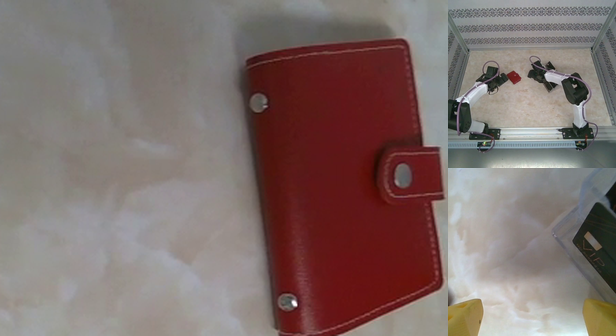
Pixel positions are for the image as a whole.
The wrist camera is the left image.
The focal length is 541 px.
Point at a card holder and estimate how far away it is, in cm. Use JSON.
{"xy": [342, 188], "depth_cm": 19.7}
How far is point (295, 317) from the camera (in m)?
0.195
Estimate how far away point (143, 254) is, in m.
0.186
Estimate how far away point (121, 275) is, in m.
0.183
